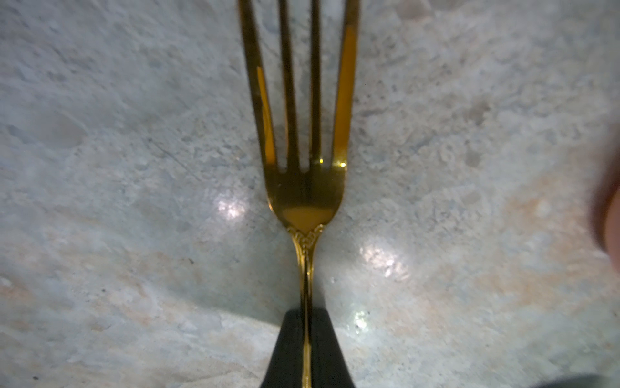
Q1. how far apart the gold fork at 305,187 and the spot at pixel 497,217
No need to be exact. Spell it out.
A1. Sixty-eight millimetres.

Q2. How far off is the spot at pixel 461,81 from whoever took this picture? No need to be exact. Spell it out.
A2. Sixty-one millimetres.

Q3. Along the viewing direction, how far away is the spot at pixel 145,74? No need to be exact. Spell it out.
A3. Sixty-one millimetres.

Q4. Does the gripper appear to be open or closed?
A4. Nearly or fully closed.

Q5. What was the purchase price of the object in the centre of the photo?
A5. The price cannot be determined from the photo.

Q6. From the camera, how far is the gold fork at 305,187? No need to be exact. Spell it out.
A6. Seventy-one millimetres.

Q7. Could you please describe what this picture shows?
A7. The picture shows a gold-coloured fork above a mottled grey, stone-like surface, with dark gripper fingertips at the bottom edge by its handle.

